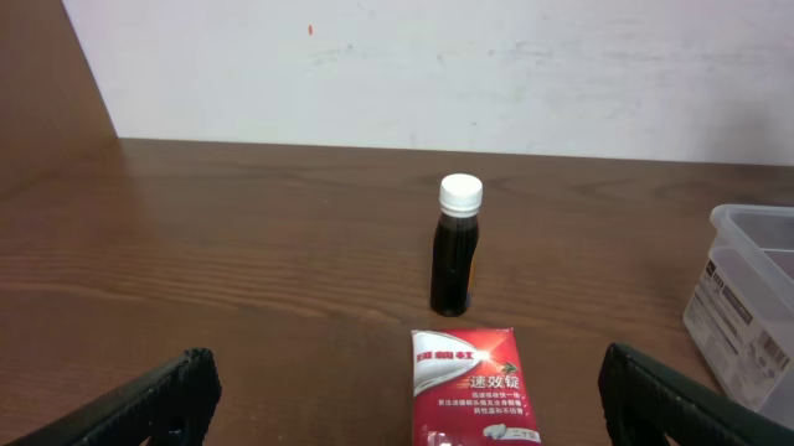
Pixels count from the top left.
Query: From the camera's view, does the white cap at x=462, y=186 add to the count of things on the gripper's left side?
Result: No.
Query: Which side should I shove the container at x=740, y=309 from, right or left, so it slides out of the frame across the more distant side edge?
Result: Right.
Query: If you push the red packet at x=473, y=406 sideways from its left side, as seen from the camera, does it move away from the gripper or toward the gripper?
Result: Away from the gripper.
